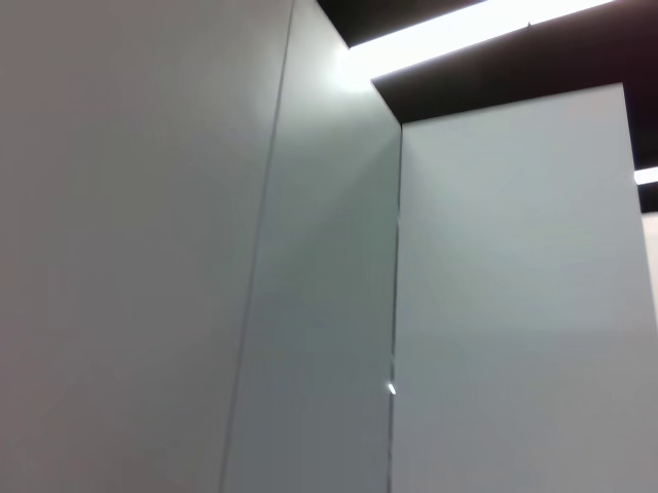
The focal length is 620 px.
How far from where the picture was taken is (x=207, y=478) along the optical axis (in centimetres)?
61.9

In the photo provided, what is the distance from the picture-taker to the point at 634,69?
6.916 feet

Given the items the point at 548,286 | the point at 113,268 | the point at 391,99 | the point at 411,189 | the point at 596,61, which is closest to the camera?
the point at 113,268

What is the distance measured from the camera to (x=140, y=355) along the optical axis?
0.567m

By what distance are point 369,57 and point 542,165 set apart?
363mm

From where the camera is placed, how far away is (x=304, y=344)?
81.1 cm

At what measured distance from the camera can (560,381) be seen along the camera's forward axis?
0.894 meters

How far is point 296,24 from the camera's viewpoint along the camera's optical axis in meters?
0.900

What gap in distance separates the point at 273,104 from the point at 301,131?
70 millimetres

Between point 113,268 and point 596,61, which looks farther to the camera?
point 596,61

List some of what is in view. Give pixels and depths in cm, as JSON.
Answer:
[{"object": "ceiling light", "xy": [432, 30], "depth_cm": 104.7}]

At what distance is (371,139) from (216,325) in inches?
20.88

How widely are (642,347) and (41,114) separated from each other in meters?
0.789

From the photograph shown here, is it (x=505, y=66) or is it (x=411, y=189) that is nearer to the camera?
(x=411, y=189)

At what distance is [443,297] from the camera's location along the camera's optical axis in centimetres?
103.1

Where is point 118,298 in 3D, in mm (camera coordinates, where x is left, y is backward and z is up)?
(179, -554, -43)

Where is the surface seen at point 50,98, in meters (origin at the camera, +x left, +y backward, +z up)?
(0.222, -0.519, 0.124)

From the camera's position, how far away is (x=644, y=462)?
0.817m
